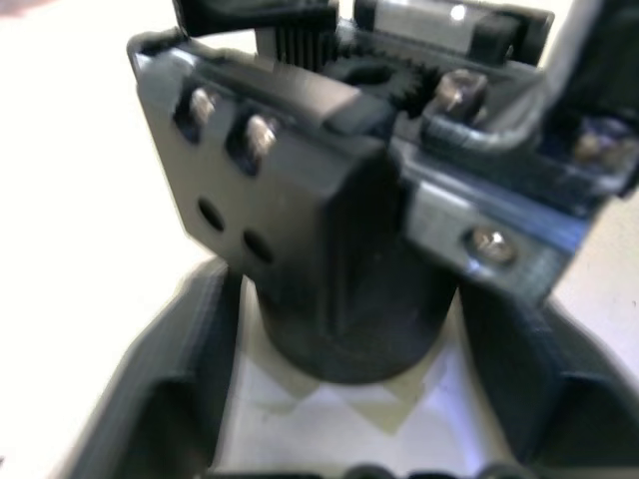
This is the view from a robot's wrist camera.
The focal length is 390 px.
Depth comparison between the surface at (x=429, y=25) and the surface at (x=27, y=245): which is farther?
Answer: surface at (x=27, y=245)
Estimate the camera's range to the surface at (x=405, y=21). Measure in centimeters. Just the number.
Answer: 6.4
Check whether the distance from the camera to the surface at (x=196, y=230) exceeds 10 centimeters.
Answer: No.
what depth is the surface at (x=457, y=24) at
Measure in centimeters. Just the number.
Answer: 5.9
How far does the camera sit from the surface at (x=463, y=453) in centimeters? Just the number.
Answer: 7.7
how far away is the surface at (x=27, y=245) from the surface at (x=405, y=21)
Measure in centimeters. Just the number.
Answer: 12.7
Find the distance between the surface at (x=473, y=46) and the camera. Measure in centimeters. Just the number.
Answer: 5.9
